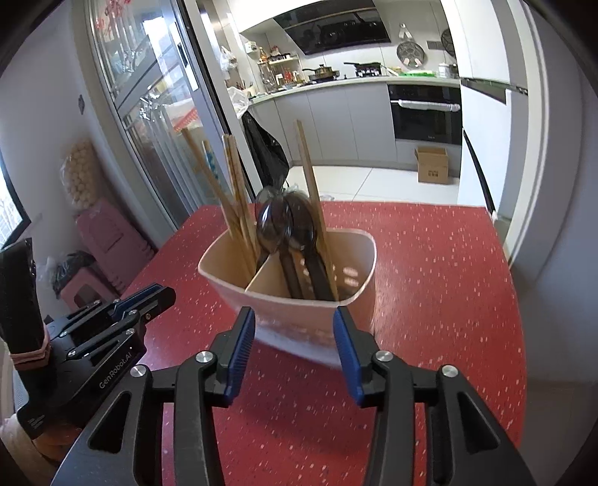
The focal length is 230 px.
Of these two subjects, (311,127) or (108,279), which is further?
(311,127)

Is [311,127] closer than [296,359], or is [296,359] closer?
[296,359]

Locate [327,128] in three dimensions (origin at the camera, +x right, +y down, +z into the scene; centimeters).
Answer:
(29.7, -108.9, 174.4)

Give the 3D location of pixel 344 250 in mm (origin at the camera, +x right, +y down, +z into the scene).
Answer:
(46, -4, 201)

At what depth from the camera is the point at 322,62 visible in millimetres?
1637

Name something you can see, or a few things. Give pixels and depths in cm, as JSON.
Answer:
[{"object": "beige two-compartment utensil holder", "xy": [288, 322], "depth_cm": 18.5}]

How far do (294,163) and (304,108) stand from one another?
602 millimetres

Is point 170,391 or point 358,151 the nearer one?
point 170,391

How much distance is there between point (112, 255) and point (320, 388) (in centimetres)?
150.6

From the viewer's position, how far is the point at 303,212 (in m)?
0.189

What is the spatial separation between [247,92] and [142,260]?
1.823 meters

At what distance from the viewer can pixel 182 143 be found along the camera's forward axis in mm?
680

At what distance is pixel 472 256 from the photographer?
274 mm

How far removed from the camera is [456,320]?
22.0 centimetres

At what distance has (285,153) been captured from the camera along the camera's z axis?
83.32 inches

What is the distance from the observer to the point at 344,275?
22.0 centimetres

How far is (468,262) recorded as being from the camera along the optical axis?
0.270 metres

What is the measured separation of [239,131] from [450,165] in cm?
161.9
